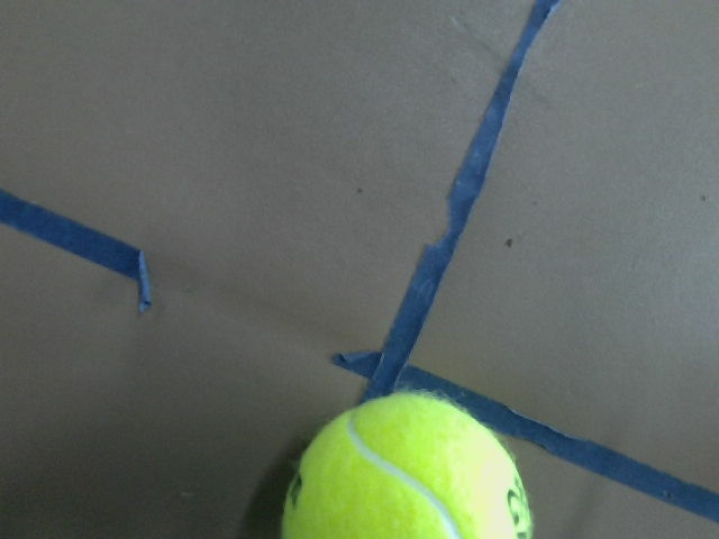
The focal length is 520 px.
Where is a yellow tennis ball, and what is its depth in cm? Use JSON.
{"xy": [406, 466], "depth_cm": 12.4}
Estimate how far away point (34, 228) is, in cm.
16.8
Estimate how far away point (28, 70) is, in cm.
16.7
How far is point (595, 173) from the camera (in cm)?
18.4
